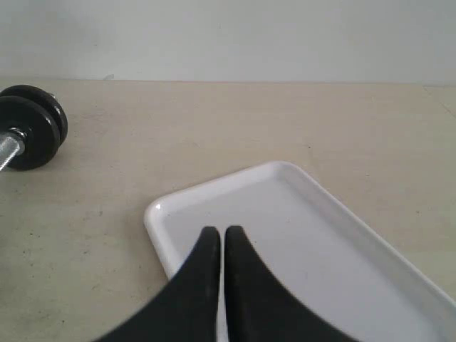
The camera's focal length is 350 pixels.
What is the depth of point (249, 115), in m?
0.558
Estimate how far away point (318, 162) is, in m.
0.456
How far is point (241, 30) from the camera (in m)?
0.606
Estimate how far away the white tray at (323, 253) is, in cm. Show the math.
Real span ≈ 27.7 cm
Edges: (161, 197), (441, 290)
Span in the image = sqrt((441 - 161)^2 + (290 - 197)^2) = 295 px
Depth = focal length * real span / span in the image = 350 * 27.7 / 295 = 32.9 cm
